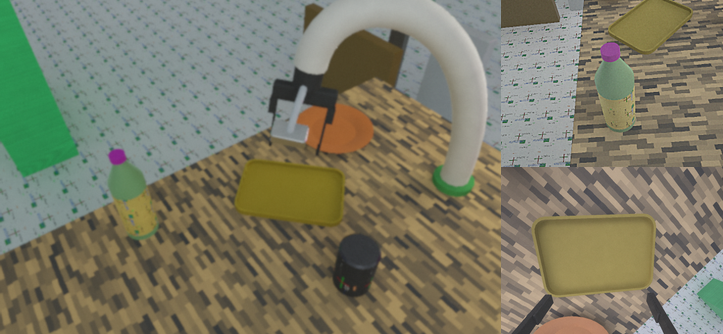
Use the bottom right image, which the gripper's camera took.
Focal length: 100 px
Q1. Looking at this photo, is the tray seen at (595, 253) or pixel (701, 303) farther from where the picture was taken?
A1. Pixel (701, 303)

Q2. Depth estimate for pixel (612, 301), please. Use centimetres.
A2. About 24.2 centimetres

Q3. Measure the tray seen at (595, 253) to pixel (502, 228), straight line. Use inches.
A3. About 7.2 inches

